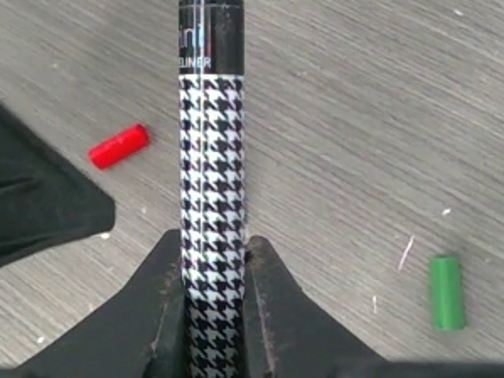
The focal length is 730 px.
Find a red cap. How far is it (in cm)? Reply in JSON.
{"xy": [128, 142], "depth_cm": 36.8}
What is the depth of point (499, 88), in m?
0.32
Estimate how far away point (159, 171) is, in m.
0.37
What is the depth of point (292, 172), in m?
0.34
